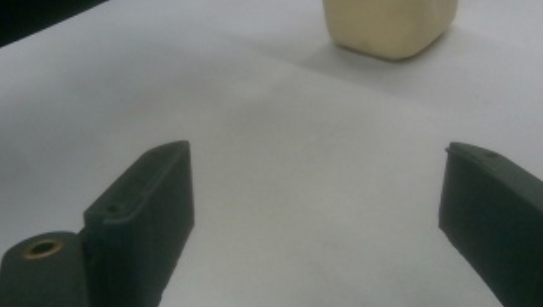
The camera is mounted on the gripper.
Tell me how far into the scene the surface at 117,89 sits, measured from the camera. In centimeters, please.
Somewhere near 32.8 cm.
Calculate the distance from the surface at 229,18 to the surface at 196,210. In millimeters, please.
About 252 mm apart.
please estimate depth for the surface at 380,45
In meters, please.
It's about 0.268 m away.
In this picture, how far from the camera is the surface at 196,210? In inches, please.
Around 8.3 in.
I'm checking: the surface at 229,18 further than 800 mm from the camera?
No
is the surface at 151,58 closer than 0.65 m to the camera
Yes
